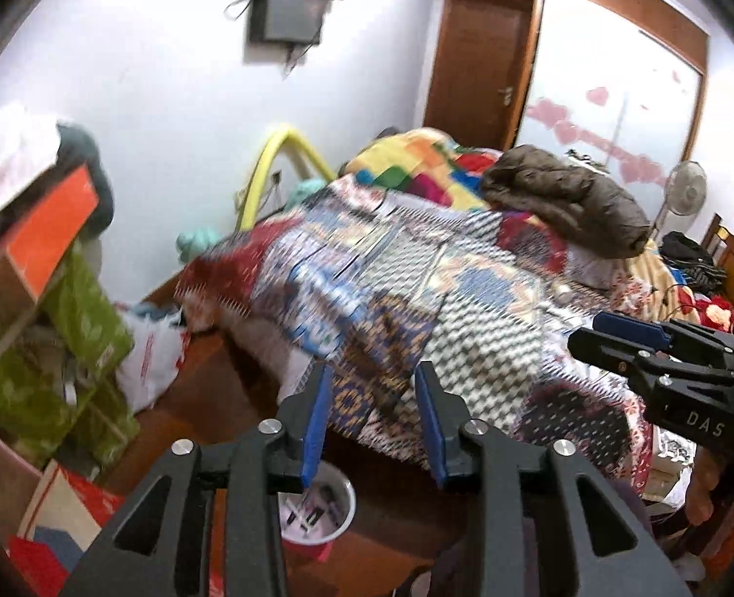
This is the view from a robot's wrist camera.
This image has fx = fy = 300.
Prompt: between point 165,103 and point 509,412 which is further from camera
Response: Point 165,103

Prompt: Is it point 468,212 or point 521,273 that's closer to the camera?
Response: Point 521,273

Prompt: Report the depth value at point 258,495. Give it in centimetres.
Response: 5.4cm

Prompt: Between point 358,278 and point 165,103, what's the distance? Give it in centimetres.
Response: 92.8cm

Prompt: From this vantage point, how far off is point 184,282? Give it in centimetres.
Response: 53.4cm

